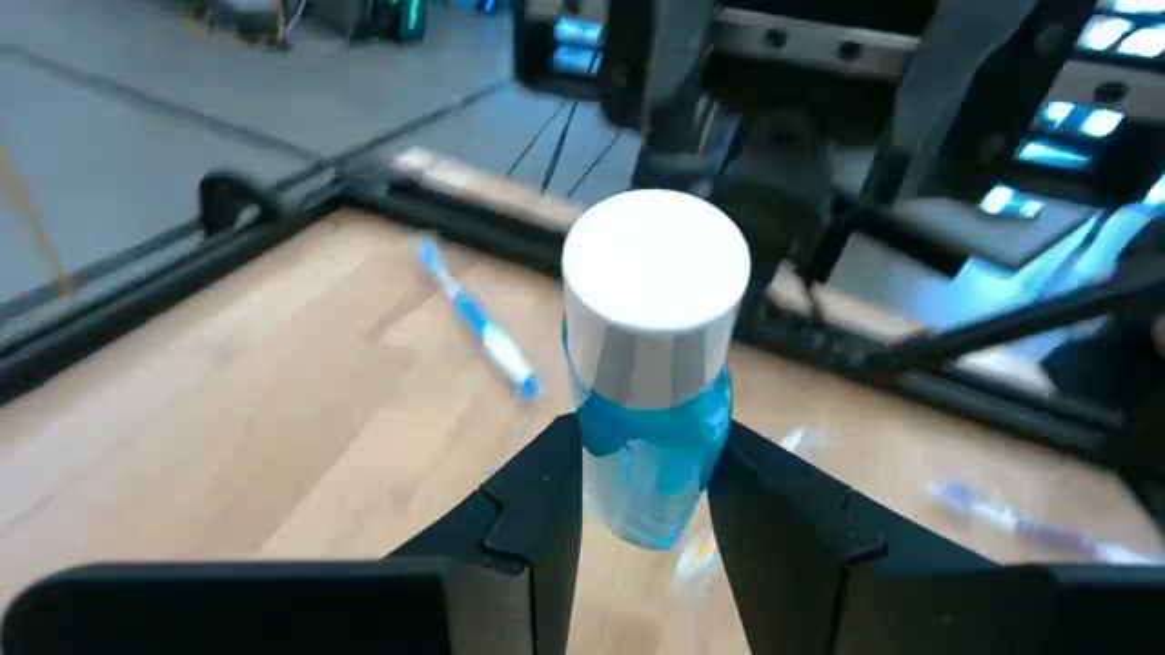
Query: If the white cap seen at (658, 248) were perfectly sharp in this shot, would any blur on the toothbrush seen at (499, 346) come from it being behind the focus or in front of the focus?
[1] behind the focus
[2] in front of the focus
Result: 1
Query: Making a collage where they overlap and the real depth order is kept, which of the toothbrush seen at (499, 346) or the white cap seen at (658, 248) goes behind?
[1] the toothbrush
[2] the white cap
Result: 1
